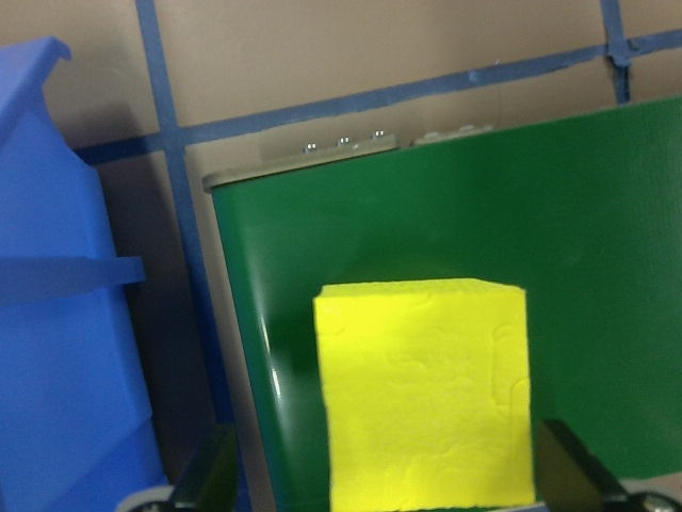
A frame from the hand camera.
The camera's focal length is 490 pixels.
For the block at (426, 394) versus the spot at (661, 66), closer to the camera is the block at (426, 394).
